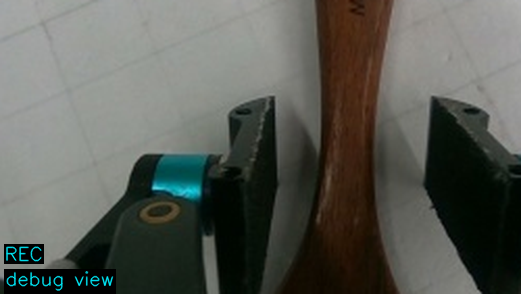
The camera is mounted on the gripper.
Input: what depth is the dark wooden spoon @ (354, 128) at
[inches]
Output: 3.4 in
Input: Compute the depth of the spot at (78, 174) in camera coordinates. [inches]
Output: 4.4 in
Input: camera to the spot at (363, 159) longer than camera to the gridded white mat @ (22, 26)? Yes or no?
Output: no
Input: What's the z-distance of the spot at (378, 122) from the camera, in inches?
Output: 4.2 in
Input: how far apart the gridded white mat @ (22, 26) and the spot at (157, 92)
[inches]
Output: 1.5 in
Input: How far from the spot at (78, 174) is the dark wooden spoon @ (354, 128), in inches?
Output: 2.7 in
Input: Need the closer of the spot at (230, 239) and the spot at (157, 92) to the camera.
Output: the spot at (230, 239)
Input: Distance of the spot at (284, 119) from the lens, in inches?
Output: 4.3 in
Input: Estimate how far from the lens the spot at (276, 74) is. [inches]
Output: 4.3 in
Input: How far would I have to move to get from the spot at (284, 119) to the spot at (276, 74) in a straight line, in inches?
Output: 0.4 in
